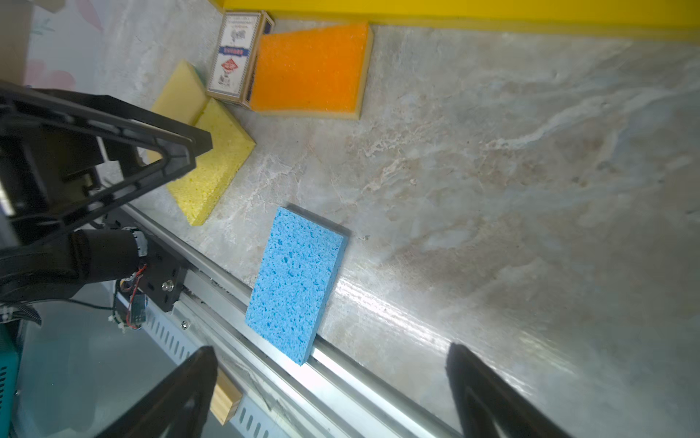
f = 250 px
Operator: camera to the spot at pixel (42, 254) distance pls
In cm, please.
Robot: 23.4 cm.
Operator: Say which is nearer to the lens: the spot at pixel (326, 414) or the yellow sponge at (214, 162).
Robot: The spot at pixel (326, 414).
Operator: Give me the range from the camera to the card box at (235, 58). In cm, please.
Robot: 26.4 cm.
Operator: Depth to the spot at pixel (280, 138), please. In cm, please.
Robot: 25.8 cm.
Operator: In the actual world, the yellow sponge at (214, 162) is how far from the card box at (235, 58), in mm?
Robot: 107 mm.
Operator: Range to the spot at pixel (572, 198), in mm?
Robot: 159 mm.
